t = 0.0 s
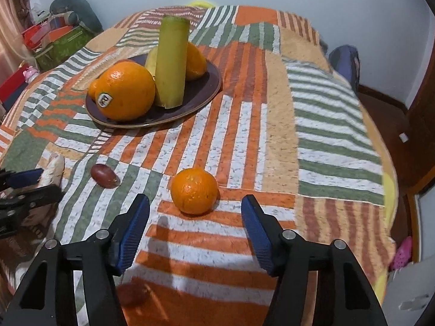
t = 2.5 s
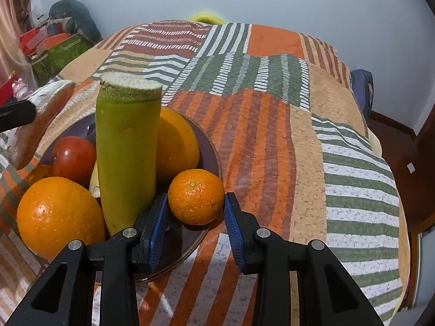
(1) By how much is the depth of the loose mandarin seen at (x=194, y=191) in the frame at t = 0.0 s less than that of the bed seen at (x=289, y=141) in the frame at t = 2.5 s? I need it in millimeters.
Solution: 46
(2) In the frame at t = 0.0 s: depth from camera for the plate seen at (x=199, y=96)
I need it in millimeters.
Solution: 214
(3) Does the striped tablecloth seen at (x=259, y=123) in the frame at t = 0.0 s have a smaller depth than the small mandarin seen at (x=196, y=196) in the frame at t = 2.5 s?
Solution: No
